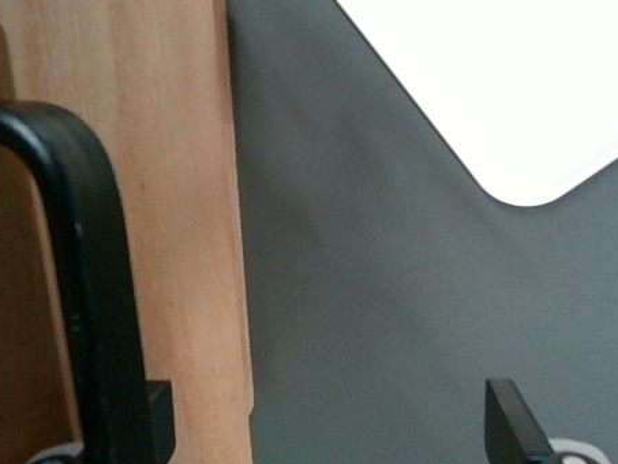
1. What's the depth of the black handle in this frame? Reply in plain English. Write 'None' for anything that's not in the picture.
About 102 mm.
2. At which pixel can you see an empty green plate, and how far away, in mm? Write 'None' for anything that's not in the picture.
None
3. How far does the camera sit from the spot at pixel (x=491, y=276)? Reply in plain English.
It's 352 mm away.
4. The spot at pixel (x=576, y=396) — depth? Reply in plain English.
Around 352 mm.
